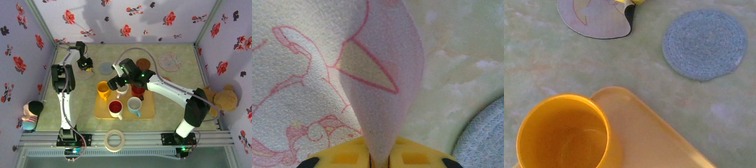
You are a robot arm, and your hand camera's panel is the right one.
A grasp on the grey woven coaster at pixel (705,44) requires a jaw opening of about 10.4 cm.
